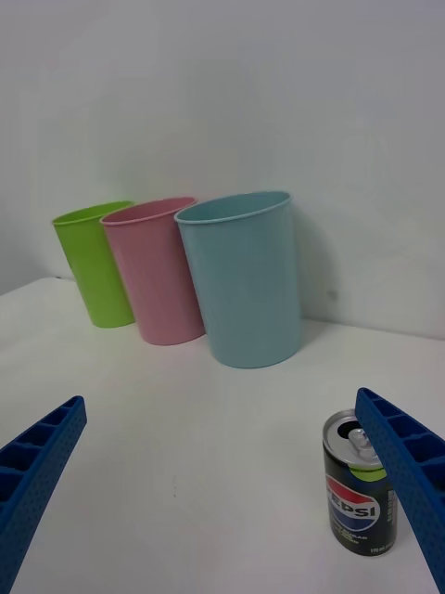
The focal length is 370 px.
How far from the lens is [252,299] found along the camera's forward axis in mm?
479

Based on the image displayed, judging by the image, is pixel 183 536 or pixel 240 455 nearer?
pixel 183 536

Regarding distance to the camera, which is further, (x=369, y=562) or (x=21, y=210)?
(x=21, y=210)

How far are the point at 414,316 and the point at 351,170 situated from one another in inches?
8.78

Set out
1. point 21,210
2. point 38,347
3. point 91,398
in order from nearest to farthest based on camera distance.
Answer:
point 91,398 < point 38,347 < point 21,210

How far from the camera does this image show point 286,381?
1.589 feet

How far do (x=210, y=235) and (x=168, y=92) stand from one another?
0.316 metres

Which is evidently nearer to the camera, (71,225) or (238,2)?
(238,2)

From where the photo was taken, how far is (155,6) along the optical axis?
1.811ft

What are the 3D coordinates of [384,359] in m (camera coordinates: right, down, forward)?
(0.223, 0.080, 0.488)

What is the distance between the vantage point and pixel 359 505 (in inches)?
9.98

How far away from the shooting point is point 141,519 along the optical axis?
34.1 cm

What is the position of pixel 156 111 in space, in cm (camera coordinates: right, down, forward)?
(-10.9, -32.7, 63.0)

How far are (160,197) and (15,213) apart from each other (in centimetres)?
64.8

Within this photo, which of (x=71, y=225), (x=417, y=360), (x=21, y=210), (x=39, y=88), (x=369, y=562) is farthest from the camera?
(x=21, y=210)

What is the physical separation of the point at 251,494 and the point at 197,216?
382mm

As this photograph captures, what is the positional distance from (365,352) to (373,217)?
0.610 ft

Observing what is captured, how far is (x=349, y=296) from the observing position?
0.562 meters

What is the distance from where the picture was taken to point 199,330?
2.066 feet

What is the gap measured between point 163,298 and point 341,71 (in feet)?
1.299

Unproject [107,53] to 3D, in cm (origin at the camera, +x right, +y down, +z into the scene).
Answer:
(-19.8, -43.8, 63.9)

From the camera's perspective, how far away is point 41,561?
0.321m

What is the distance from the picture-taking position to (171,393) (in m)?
0.505
